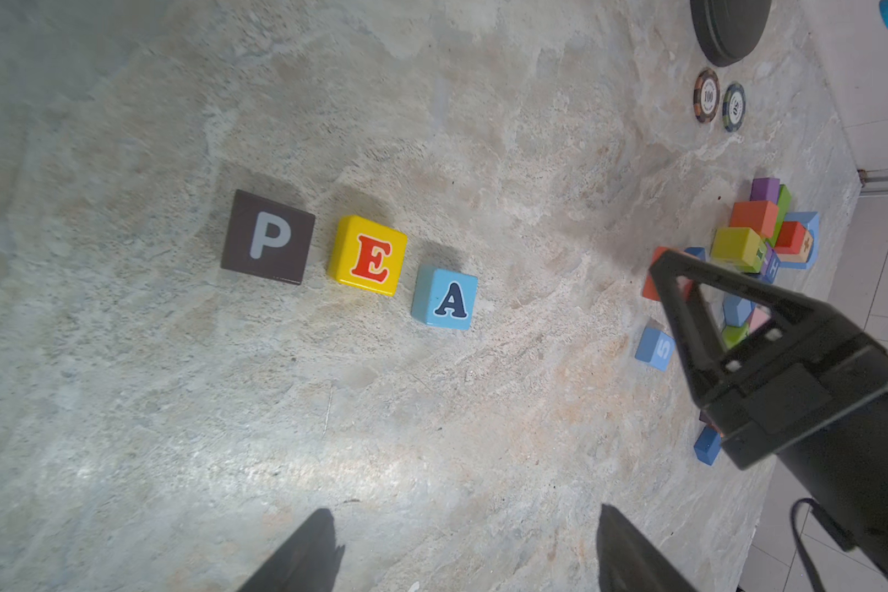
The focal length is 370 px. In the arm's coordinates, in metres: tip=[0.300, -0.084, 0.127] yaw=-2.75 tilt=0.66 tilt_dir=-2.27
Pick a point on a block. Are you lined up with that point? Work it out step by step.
Block: at (445, 298)
Going straight down, the gripper lands at: (341, 380)
Gap right in the picture ≈ 0.051 m
Gap up in the picture ≈ 0.036 m
Picture right, in the arm's axes = (cos(yaw), sin(yaw)) = (cos(-2.75), sin(-2.75)) = (-0.924, -0.382)
Picture up, in the arm's axes = (-sin(yaw), cos(yaw)) = (0.382, -0.924)
Move = gap right * picture right + gap up * picture up = 0.051 * (-0.924, -0.382) + 0.036 * (0.382, -0.924) = (-0.033, -0.053) m
Target = tip + move = (0.300, -0.084) + (-0.033, -0.053) = (0.267, -0.137) m
Distance to move = sqrt((-0.033)^2 + (-0.053)^2) = 0.062 m
Lined up (within 0.02 m)? 0.062 >= 0.02, so no
